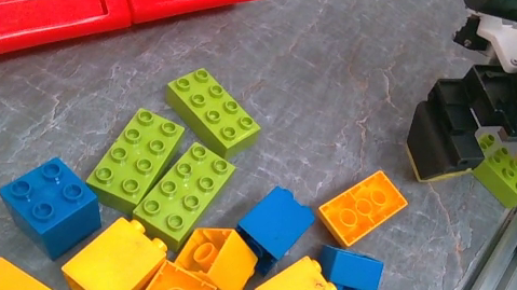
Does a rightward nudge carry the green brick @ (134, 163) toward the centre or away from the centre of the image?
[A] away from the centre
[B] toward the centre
B
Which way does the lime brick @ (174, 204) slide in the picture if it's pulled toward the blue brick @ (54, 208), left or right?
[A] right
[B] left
B
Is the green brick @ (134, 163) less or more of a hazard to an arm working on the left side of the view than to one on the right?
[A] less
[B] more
B
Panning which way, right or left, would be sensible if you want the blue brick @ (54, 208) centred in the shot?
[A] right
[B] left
B
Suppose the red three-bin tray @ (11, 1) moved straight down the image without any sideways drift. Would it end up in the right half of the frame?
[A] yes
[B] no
B
